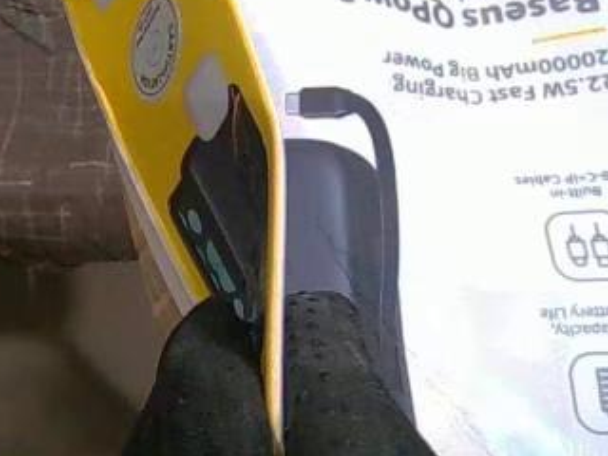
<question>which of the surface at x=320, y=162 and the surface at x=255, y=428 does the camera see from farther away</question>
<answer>The surface at x=320, y=162.</answer>
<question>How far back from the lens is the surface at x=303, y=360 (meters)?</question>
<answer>Approx. 0.078 meters.</answer>
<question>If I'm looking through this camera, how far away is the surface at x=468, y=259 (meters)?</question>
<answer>Approx. 0.125 meters.</answer>
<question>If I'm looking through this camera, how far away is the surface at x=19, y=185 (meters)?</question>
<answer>Approx. 0.471 meters.</answer>
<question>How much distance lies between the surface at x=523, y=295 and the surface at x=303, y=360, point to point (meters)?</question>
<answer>Approx. 0.056 meters.</answer>
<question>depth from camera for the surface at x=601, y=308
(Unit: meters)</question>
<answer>Approx. 0.122 meters.</answer>
